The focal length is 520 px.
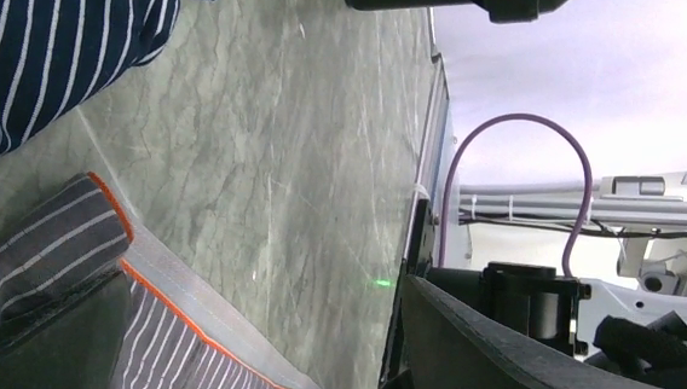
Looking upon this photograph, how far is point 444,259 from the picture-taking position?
28.67 inches

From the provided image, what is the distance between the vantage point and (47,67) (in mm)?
117

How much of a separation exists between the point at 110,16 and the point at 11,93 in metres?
0.035

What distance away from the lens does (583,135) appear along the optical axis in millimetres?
719

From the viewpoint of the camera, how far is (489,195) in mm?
852

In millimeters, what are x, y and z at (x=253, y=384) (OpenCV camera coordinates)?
(-41, 87, 231)

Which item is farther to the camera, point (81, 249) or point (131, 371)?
point (131, 371)

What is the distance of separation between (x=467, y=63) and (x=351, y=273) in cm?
37.9

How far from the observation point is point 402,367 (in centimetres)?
46.8

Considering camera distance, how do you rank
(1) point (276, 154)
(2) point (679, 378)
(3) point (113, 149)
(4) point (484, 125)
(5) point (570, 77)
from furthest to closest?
(4) point (484, 125), (5) point (570, 77), (1) point (276, 154), (2) point (679, 378), (3) point (113, 149)

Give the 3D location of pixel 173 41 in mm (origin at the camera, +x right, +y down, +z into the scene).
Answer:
(-58, -52, 173)

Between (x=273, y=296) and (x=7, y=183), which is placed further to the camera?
(x=273, y=296)

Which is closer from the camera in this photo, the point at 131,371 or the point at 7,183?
the point at 7,183

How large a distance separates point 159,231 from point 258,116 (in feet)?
0.268

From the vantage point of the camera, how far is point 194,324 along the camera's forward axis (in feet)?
0.615

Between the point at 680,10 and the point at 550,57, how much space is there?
0.119 metres

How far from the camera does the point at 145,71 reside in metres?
0.160

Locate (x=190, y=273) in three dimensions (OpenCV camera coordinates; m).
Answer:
(-0.056, 0.029, 0.185)

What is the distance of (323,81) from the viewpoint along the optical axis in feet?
0.992

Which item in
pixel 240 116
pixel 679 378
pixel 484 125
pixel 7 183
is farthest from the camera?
pixel 484 125

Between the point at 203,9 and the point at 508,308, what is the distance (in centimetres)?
37.6

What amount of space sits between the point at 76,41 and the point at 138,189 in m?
0.050

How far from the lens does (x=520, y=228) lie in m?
0.872
